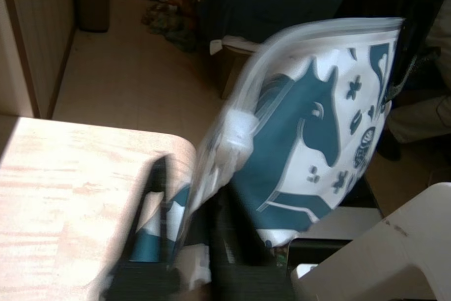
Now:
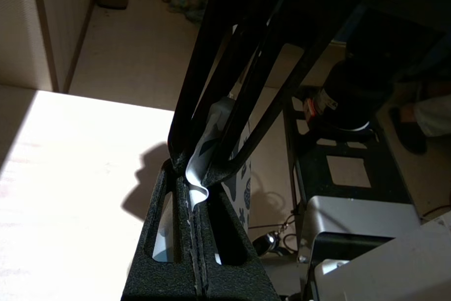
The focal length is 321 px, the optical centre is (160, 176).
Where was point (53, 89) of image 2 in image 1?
[34, 115]
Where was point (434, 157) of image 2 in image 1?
[408, 162]
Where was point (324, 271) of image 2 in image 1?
[299, 275]
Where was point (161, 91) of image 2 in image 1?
[144, 109]
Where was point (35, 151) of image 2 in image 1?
[18, 175]
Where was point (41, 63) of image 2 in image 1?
[21, 92]
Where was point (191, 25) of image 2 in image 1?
[171, 46]
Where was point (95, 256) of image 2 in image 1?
[77, 271]
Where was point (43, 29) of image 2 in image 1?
[23, 61]
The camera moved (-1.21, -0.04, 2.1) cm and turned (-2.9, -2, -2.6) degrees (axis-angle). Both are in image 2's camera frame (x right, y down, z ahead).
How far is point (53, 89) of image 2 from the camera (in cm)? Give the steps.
Match in image 1: (34, 115)
Lens distortion: small
With the camera's turn undone = (34, 115) rotated by (2.9, 2, 2.6) degrees = (49, 93)
Parallax in x = 49 − 53 = -4 px, too small to triangulate
Depth ≈ 33.6 cm
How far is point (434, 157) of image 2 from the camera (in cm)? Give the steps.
Match in image 1: (408, 162)
Lens distortion: small
With the camera's turn undone = (408, 162) rotated by (2.9, 2, 2.6) degrees = (428, 157)
Parallax in x = 428 − 434 = -6 px, too small to triangulate
Depth ≈ 145.8 cm
